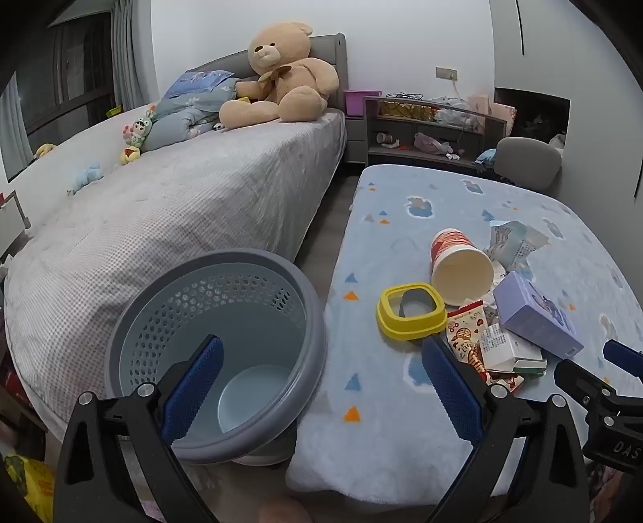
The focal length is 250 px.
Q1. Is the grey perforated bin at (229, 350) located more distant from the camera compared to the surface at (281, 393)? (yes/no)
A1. Yes.

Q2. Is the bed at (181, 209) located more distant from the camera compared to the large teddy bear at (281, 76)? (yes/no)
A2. No.

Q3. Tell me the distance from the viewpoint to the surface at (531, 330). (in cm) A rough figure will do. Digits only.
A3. 16

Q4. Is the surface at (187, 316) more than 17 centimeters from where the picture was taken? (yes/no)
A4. Yes.

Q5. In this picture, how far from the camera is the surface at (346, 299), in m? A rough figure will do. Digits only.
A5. 0.27

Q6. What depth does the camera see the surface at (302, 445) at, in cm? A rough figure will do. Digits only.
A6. 16

